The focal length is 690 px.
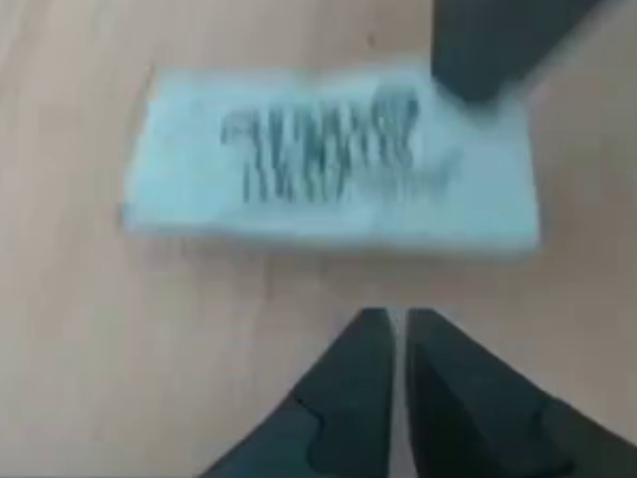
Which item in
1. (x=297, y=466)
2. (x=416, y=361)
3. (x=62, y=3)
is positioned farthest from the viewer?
(x=62, y=3)

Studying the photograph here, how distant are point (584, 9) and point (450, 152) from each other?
28 mm

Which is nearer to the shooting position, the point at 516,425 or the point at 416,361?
the point at 516,425

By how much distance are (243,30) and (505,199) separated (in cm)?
5.7

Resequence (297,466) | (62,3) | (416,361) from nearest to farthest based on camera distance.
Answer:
(297,466), (416,361), (62,3)

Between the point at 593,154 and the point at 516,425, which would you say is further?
the point at 593,154

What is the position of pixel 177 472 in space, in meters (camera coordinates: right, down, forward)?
(-0.021, 0.034, 0.102)

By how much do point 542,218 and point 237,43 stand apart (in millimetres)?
64

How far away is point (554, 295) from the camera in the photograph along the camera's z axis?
0.12 m

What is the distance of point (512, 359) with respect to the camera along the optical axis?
0.12m

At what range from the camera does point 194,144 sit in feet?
0.37

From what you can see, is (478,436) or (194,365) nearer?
(478,436)

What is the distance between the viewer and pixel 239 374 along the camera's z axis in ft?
0.35

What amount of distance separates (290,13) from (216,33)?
15mm

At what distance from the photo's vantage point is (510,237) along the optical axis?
10.6 cm

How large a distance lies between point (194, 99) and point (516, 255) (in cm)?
6.2

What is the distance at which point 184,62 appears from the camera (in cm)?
12.4

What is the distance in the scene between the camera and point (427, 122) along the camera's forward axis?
0.11 m

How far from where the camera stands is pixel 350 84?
4.59 inches

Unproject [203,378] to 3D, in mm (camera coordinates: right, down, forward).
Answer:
(-18, 21, 106)

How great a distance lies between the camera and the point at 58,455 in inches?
3.90

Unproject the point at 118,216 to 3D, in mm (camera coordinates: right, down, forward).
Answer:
(-32, -4, 111)

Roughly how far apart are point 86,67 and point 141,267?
3.8 centimetres
